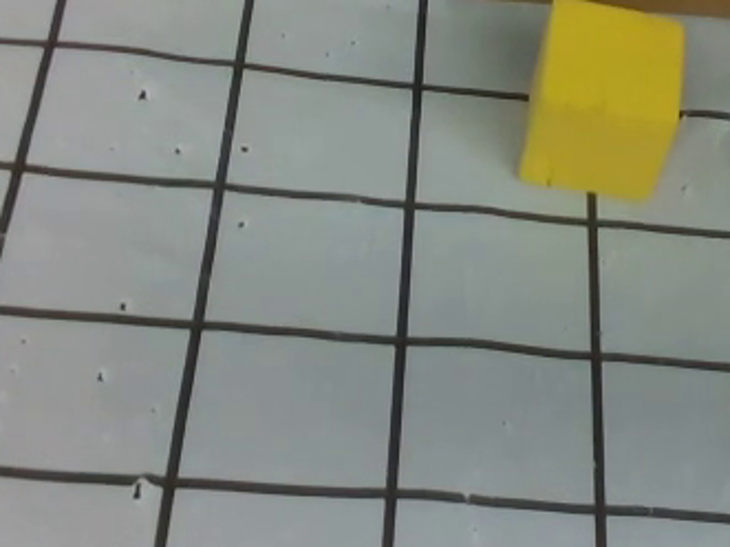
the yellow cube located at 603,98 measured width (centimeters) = 3.8
